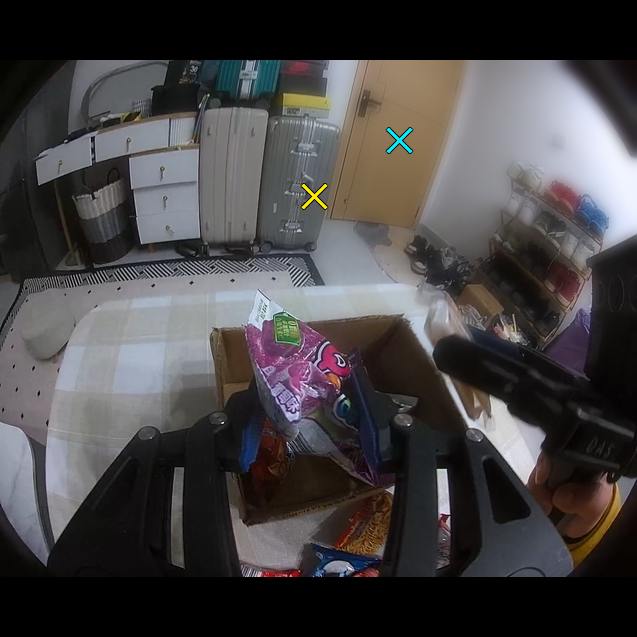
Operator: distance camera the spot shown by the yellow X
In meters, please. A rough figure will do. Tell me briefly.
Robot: Somewhere near 1.2 metres.
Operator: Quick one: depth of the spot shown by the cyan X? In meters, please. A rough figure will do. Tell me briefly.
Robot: 1.7 metres or so.
